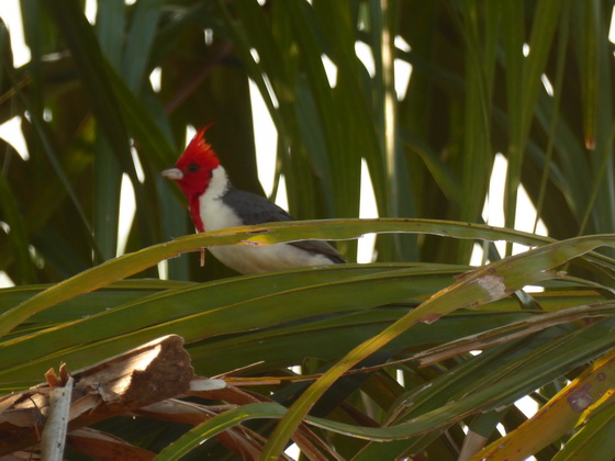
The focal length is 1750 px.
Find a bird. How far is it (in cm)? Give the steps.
Pixel: (237, 213)
Endpoints: (176, 162), (314, 266)
Apparent size = √((314 − 176)² + (266 − 162)²) = 173 px
Real size ≈ 11.8 cm
Distance from the camera = focal length × real size / apparent size = 1750 × 11.8 / 173 = 119.4 cm
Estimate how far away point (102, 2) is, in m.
1.041
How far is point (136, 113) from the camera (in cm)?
97.3
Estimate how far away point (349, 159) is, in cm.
89.4
